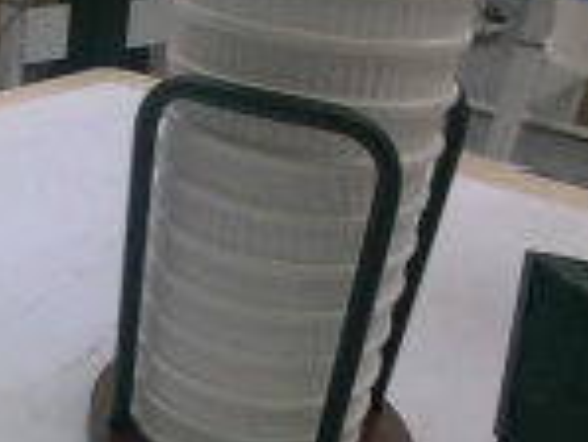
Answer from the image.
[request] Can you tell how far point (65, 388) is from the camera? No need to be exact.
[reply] 296 mm
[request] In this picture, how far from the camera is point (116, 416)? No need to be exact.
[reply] 261 mm
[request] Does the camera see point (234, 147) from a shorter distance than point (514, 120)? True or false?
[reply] True
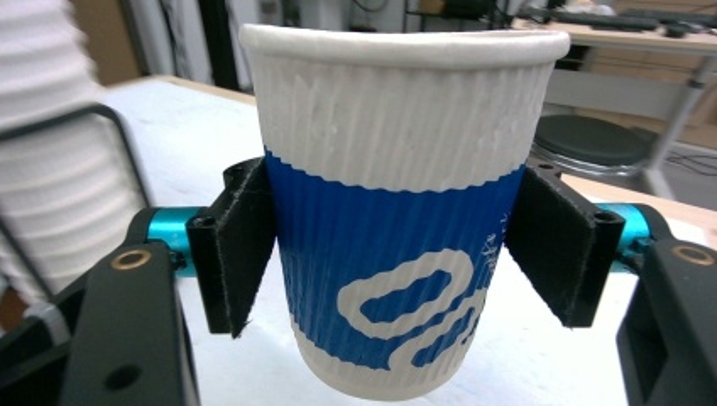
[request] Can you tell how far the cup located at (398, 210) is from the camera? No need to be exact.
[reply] 73 mm
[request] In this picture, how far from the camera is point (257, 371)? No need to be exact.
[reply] 200 mm
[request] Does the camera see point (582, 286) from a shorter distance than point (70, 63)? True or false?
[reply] True
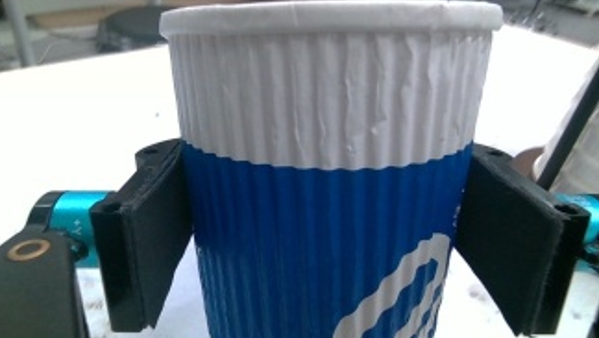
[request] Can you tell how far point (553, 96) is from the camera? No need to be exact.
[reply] 359 mm
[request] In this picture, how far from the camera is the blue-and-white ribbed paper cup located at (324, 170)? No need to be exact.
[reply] 66 mm
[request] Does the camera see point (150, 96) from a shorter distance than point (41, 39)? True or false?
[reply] True
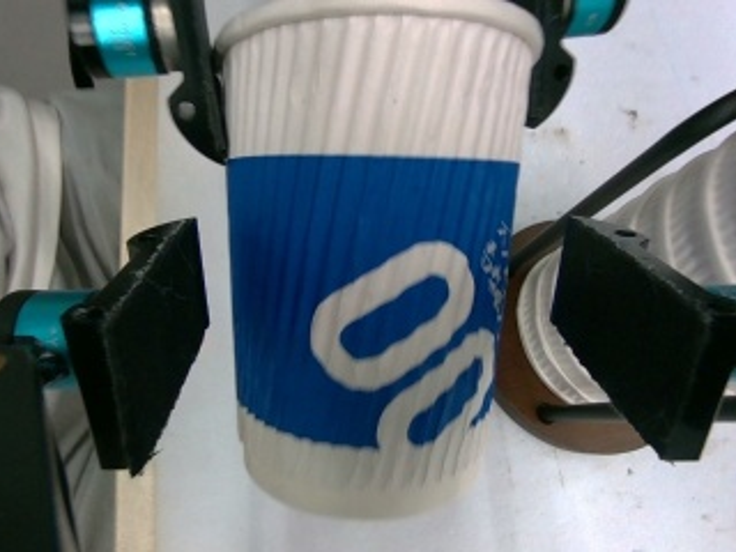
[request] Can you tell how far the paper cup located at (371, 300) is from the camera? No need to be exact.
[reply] 84 mm
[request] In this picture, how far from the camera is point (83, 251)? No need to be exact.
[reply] 295 mm
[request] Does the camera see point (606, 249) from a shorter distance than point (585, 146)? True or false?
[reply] True
